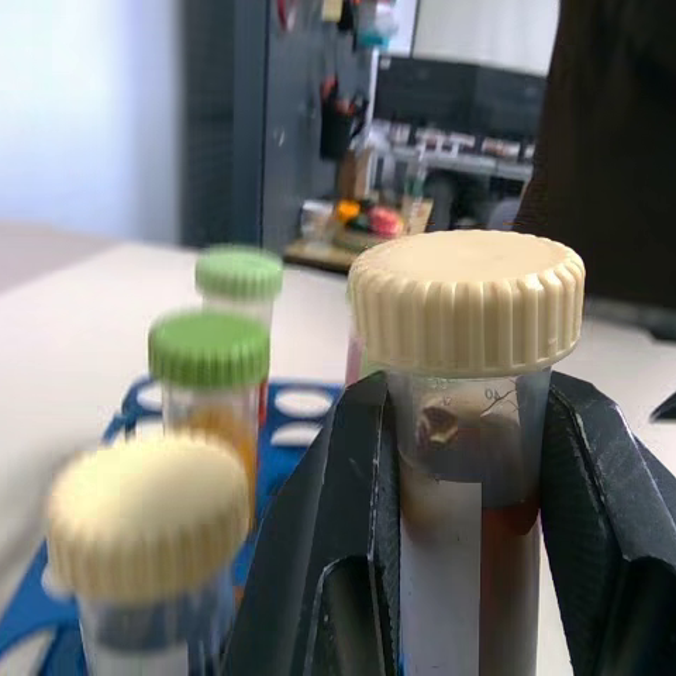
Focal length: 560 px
Q1. What's the depth to the test tube located at x=148, y=514? No need to be exact.
A1. From where the picture was taken, the test tube located at x=148, y=514 is about 10 centimeters away.

Q2. Would a ruler show the green cap located at x=202, y=348 as wider than 2 centimeters?
A2. Yes

Q3. How far do you reckon the test tube located at x=148, y=514 is from the green cap located at x=202, y=348? No need to be exact.
A3. The segment joining the test tube located at x=148, y=514 and the green cap located at x=202, y=348 has a length of 7 centimeters.

